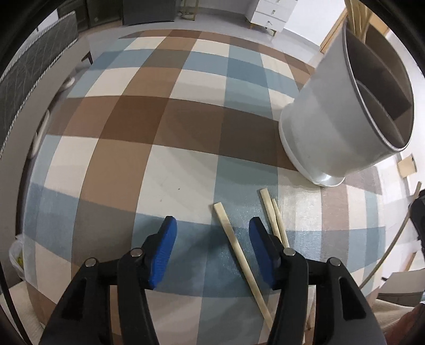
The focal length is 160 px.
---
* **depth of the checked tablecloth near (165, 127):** 5.9 in
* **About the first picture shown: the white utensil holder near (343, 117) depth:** 3.2 in
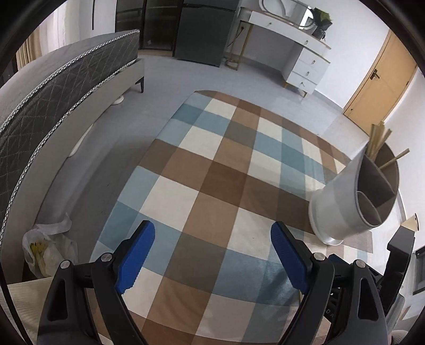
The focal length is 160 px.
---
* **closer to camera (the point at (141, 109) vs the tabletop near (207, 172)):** the tabletop near (207, 172)
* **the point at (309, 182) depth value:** 11.6 in
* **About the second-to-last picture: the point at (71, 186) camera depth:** 4.6 in
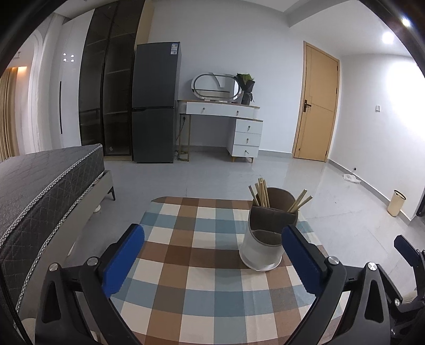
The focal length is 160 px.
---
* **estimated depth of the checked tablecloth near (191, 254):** 15.1 in
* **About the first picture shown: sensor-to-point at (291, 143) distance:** 5.8 in
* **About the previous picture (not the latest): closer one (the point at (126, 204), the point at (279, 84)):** the point at (126, 204)
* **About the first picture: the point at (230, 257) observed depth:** 4.9 in
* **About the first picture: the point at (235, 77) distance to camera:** 7.6 in
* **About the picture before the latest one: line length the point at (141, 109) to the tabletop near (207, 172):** 30.8 in
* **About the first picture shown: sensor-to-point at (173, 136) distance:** 5.9 in
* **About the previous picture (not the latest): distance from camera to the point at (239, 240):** 8.2 in
